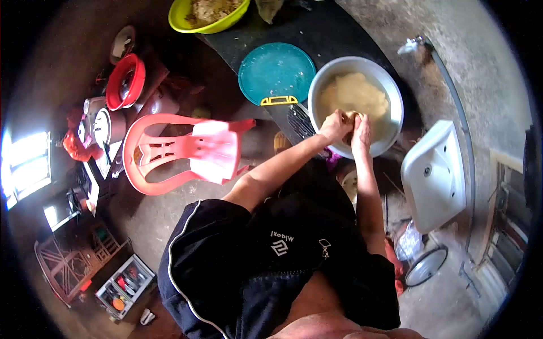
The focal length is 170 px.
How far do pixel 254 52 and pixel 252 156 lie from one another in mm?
957

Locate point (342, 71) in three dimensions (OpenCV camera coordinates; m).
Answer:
(0.255, -0.349, 0.519)

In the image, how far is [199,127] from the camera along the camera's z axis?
0.980 meters

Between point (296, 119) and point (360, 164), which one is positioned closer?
point (360, 164)

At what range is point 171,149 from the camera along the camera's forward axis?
3.043 ft

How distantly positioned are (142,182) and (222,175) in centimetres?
49.1

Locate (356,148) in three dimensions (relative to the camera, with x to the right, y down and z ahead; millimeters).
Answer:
(230, -55, 431)

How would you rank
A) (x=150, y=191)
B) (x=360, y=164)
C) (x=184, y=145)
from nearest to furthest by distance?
1. (x=360, y=164)
2. (x=150, y=191)
3. (x=184, y=145)

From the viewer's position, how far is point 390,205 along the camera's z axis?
1441mm

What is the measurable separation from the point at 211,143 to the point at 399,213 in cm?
175.6

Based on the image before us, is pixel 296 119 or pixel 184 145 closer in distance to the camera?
pixel 296 119

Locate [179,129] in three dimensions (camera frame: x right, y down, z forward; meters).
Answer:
(-0.819, -0.348, 1.371)

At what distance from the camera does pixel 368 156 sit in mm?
432

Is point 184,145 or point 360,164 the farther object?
point 184,145

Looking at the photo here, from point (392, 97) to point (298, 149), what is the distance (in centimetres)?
46.4

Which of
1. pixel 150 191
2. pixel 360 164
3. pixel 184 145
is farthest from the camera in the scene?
pixel 184 145

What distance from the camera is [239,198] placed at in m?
0.324

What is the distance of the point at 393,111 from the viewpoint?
525mm

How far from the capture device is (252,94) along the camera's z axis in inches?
25.63

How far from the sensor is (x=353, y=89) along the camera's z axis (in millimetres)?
555

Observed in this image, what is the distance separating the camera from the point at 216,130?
97.9 centimetres

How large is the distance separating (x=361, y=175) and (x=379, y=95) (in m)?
0.377

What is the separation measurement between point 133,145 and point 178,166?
925mm
